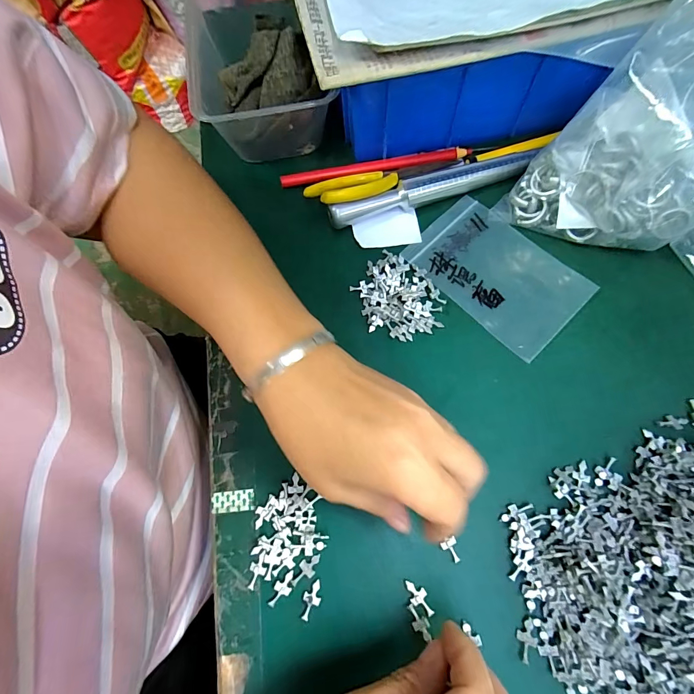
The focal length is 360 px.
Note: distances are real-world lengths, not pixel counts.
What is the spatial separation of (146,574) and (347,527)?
4.50 inches

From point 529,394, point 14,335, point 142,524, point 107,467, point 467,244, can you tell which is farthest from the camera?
point 467,244

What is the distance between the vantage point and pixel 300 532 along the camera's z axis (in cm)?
22.4

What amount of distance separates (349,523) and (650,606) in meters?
0.168

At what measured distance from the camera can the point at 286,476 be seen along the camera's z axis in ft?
0.775

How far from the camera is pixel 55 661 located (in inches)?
5.90

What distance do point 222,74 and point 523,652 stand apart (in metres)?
0.451

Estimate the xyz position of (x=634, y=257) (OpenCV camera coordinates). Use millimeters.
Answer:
(220, -69, 278)

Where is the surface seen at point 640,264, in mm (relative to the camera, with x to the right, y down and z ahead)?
(223, -63, 276)

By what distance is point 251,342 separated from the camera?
18.0cm

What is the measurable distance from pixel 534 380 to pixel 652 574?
121mm

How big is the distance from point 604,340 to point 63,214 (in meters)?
0.345

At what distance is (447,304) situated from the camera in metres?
0.271

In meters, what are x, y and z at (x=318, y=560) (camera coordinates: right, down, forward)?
(-0.017, 0.130, 0.221)

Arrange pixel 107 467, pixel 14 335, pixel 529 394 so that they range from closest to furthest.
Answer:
pixel 14 335 → pixel 107 467 → pixel 529 394

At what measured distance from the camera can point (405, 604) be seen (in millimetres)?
213

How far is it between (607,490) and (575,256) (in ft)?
0.546

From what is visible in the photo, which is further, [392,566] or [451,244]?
[451,244]

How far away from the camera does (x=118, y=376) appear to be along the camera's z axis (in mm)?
191

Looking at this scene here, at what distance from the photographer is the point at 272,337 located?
0.585ft

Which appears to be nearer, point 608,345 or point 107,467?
point 107,467

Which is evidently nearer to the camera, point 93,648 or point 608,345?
point 93,648

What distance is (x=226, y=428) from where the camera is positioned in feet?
0.820
